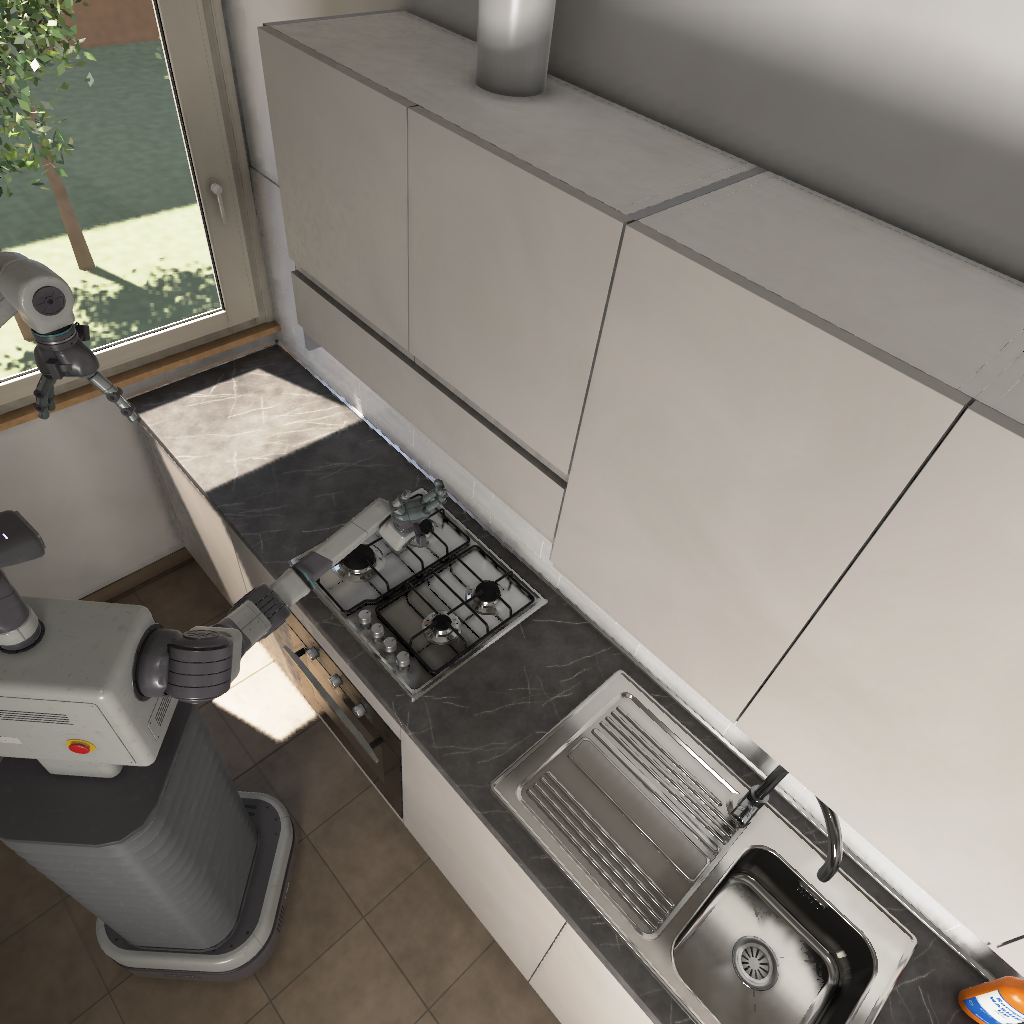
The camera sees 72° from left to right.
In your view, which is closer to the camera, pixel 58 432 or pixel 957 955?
pixel 957 955

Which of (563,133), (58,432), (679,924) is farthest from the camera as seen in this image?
(58,432)

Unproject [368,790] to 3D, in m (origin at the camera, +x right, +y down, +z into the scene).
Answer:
(-0.514, 0.998, 2.533)

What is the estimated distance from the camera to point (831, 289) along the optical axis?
2.759 ft

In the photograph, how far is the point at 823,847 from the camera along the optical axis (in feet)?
5.47

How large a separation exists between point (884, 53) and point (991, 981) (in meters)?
1.68

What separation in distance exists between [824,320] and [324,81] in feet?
3.16

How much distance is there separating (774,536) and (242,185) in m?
2.14

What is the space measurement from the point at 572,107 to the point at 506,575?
1229mm

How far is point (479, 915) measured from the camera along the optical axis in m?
2.17

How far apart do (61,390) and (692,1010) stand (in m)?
2.46

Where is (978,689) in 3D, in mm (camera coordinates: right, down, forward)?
(553, 210, 838)

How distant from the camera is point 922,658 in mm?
875

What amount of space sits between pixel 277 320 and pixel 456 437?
1573 millimetres

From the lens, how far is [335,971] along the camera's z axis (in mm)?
2158

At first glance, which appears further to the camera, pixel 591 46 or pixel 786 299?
pixel 591 46

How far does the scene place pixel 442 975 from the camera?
217.9 cm

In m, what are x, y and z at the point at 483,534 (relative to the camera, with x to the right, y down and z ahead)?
(-0.089, 0.071, 2.216)

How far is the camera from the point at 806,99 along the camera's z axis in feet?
3.29

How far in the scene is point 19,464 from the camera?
2351 millimetres

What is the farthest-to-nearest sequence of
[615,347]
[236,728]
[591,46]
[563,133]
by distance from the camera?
[236,728] → [591,46] → [563,133] → [615,347]

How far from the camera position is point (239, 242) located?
94.76 inches
